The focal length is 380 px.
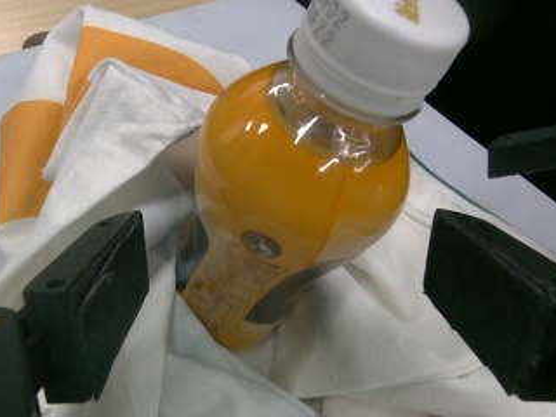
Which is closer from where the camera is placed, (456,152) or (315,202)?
(315,202)

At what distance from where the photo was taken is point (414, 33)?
66 millimetres

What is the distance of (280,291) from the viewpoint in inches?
5.04

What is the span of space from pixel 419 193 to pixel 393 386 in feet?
0.402

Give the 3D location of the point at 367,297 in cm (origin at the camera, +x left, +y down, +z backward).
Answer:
(-3.9, 3.9, -16.7)

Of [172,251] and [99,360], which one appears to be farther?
[172,251]

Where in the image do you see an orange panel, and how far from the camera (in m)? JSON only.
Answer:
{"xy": [46, 131], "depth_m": 0.166}

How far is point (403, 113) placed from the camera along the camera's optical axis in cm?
7.9

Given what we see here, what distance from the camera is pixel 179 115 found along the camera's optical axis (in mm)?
131

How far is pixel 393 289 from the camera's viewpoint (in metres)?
0.187

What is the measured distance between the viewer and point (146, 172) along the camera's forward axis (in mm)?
129

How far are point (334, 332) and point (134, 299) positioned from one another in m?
0.099

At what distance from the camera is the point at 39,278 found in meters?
0.064

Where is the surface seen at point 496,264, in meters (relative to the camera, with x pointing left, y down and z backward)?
(-0.042, 0.011, -0.077)

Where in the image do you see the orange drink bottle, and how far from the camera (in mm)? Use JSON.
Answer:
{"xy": [299, 185], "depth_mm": 86}

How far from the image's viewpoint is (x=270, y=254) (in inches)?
3.81

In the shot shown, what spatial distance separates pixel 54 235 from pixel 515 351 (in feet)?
0.423

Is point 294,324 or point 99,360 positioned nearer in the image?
point 99,360

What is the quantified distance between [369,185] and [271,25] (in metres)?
0.331
